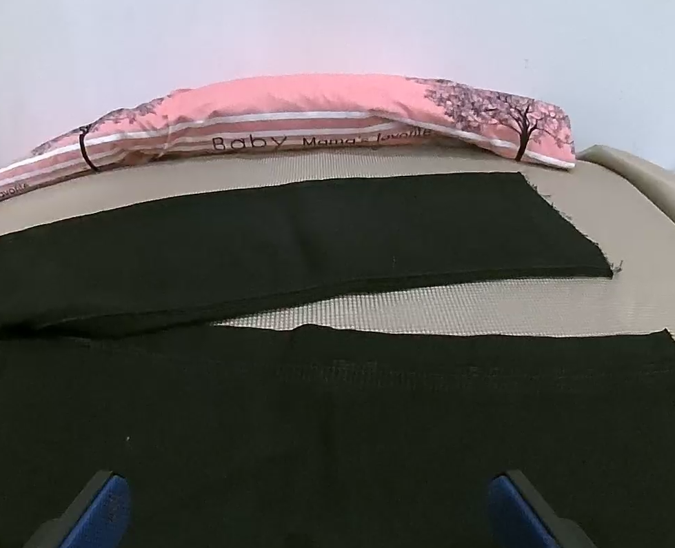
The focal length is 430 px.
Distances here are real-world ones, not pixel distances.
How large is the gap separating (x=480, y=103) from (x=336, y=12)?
265mm

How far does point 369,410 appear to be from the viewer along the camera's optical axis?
226 millimetres

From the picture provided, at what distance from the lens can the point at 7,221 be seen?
458 mm

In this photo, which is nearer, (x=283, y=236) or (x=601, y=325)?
(x=601, y=325)

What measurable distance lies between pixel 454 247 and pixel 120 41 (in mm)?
634

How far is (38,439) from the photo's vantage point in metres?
0.20

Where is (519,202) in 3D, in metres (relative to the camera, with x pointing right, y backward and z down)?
(0.189, -0.415, -0.081)

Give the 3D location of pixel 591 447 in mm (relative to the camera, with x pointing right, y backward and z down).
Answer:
(150, -200, 92)

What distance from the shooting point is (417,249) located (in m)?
0.35

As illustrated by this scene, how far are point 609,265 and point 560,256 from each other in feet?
0.17

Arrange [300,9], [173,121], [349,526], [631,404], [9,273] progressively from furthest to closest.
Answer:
1. [300,9]
2. [173,121]
3. [9,273]
4. [631,404]
5. [349,526]

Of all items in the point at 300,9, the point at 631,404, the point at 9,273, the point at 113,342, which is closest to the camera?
the point at 631,404

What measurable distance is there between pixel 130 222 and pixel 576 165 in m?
0.57

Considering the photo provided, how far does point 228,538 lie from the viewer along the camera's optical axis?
0.17 m

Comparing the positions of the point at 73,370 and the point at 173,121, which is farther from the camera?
the point at 173,121

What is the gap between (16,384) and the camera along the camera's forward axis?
0.23m

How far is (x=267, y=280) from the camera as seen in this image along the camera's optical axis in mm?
319

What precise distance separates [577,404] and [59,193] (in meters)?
0.63

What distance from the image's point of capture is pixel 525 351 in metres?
0.26

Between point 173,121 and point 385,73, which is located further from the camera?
point 385,73

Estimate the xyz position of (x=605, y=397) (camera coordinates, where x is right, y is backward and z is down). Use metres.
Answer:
(0.175, -0.226, 0.070)

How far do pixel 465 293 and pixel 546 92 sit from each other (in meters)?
0.52

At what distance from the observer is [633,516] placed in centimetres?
16.1
